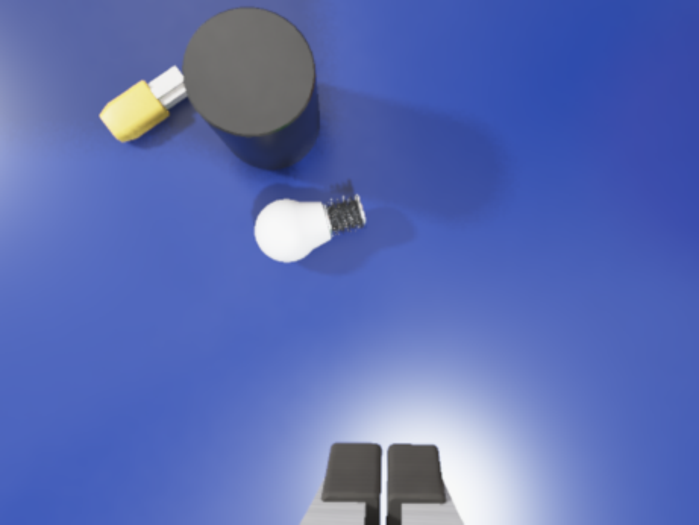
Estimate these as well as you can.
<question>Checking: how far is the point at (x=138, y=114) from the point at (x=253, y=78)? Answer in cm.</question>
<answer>around 8.4 cm</answer>
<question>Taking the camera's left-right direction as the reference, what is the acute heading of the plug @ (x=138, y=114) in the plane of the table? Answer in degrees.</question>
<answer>around 37°</answer>
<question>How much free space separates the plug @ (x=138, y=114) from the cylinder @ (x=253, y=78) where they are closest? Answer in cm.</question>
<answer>around 1.4 cm</answer>
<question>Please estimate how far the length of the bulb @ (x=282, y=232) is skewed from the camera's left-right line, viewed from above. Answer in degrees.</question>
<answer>around 15°</answer>
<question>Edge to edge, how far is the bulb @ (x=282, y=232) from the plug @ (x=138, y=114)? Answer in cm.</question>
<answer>around 6.3 cm</answer>
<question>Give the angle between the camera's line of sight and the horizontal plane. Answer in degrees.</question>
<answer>around 88°</answer>
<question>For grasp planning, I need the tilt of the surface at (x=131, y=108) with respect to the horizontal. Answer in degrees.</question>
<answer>around 0°</answer>
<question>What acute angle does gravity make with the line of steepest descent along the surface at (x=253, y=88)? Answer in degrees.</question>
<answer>around 90°</answer>
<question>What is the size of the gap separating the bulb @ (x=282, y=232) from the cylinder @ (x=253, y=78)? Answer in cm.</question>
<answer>around 1.6 cm</answer>
